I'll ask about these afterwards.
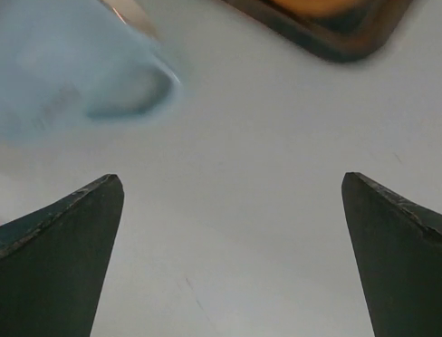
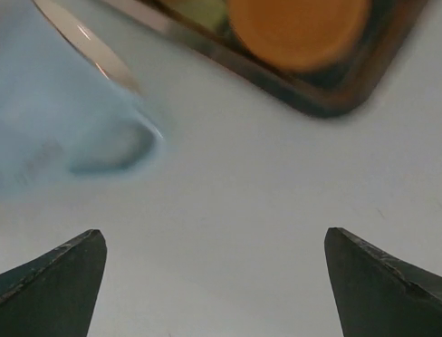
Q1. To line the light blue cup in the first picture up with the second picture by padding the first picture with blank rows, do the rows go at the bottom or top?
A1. top

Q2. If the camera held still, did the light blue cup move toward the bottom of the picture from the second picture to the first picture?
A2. no

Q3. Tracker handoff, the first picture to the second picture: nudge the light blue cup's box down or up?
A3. down

